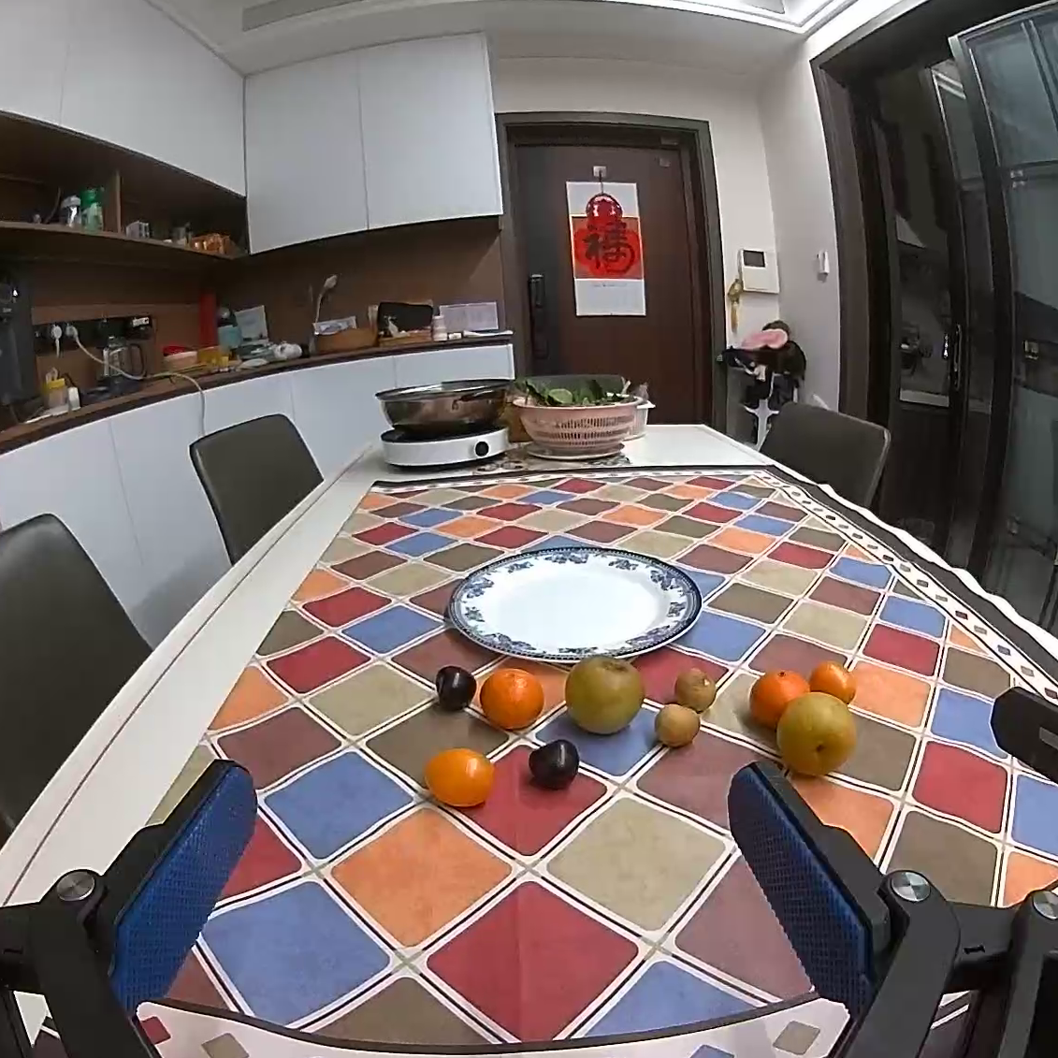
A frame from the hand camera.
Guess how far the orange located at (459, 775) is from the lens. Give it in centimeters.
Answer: 29.4 centimeters.
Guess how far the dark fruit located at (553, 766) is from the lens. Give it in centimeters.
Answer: 30.4 centimeters.
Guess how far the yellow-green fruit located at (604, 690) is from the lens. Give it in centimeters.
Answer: 32.9 centimeters.
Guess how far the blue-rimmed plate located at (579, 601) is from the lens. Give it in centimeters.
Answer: 51.1 centimeters.
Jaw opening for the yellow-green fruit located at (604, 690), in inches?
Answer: 1.9 inches.
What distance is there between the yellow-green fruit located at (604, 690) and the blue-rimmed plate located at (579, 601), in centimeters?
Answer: 19.0 centimeters.
